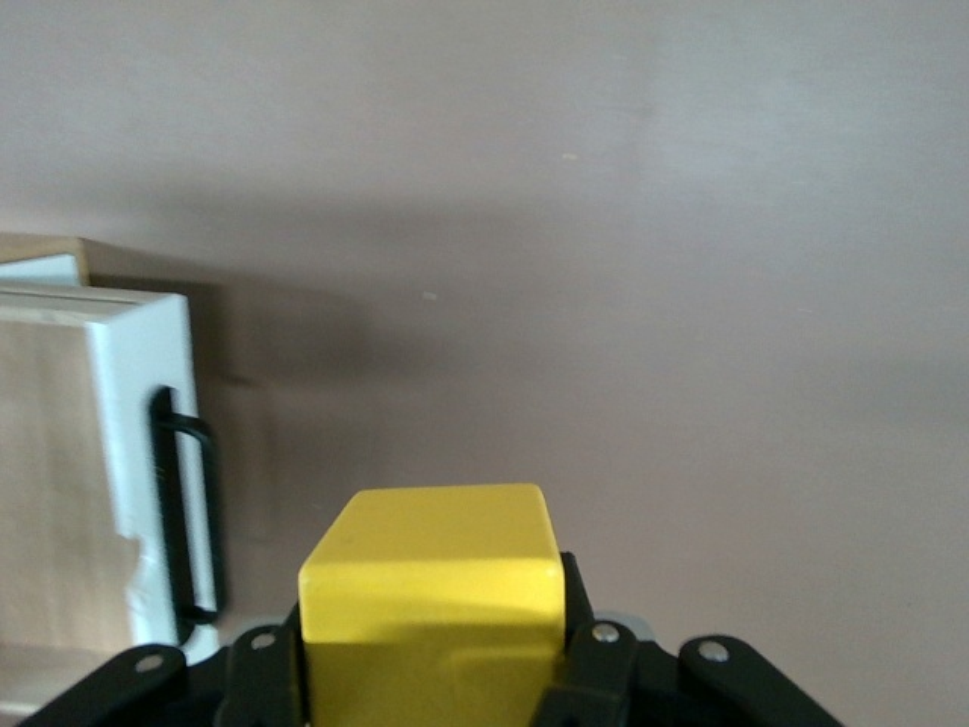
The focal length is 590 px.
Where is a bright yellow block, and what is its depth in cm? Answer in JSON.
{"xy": [432, 586], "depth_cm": 11.2}
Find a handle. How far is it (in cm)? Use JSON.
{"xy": [170, 423], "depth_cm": 37.4}
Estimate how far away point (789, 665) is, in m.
0.556
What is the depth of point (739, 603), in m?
0.542
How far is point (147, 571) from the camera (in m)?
0.383
